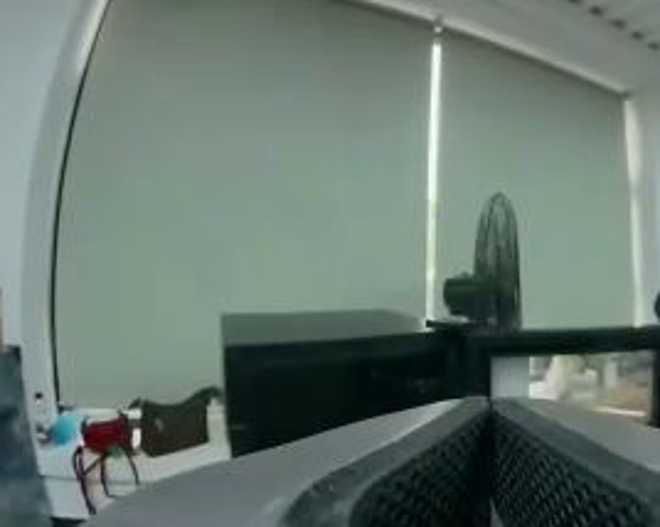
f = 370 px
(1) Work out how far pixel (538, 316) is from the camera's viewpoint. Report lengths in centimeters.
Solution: 198.8 centimeters
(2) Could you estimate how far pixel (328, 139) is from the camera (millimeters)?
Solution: 1789 millimeters
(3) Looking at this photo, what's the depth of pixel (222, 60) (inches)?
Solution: 67.1 inches
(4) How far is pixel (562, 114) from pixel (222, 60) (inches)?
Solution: 81.0 inches
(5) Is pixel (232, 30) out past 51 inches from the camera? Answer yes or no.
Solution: yes
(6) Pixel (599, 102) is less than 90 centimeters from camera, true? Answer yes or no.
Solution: no
